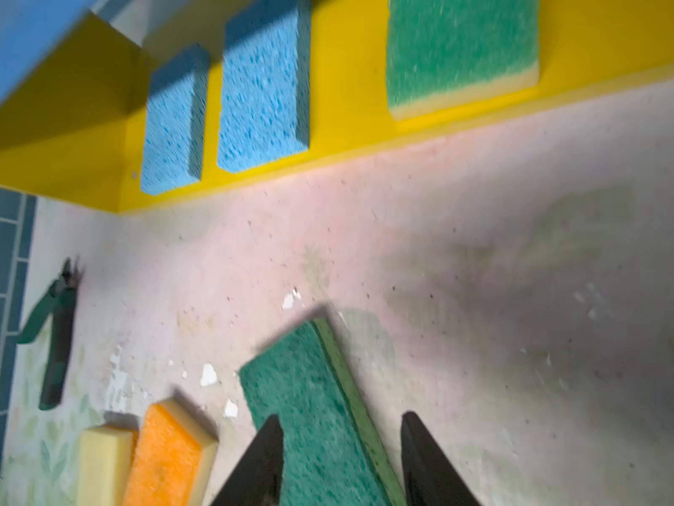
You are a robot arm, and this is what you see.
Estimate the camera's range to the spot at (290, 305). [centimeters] 20.4
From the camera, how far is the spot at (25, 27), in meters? 0.111
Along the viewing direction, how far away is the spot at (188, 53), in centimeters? 26.9
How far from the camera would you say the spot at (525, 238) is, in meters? 0.141
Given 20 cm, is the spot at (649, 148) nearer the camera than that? Yes
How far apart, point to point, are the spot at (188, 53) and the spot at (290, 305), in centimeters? 24.1
